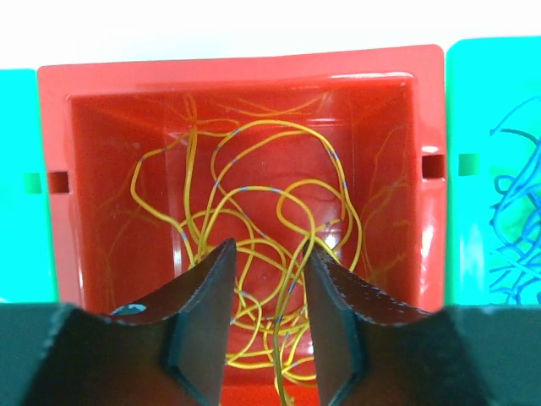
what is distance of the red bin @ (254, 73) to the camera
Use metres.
Estimated at 0.098 metres.
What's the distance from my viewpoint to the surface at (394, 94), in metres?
Close to 0.106 metres.
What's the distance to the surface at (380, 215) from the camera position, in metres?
Estimated at 0.132 metres.
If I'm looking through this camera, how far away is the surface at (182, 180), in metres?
About 0.175 metres from the camera.
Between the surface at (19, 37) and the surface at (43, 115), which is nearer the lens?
I'd say the surface at (43, 115).
